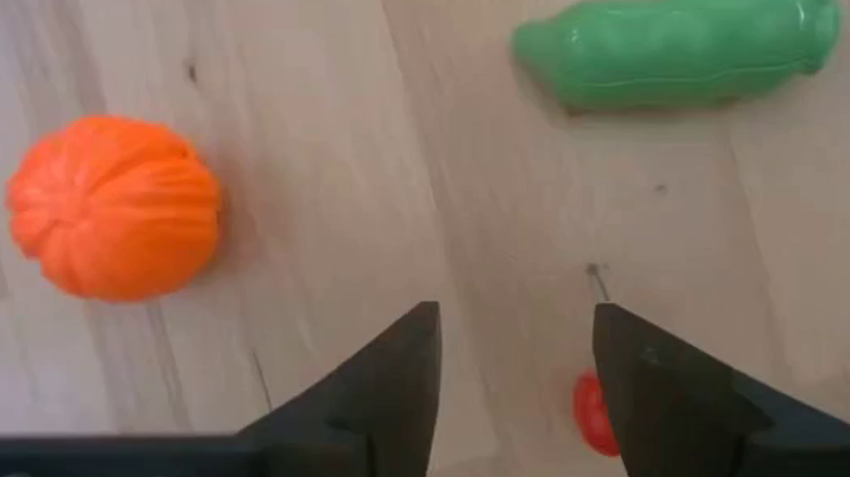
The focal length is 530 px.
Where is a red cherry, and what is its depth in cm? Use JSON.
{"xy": [587, 398], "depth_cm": 15.5}
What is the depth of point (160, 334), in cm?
17.4
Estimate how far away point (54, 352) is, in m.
0.176
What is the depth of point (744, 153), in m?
0.165
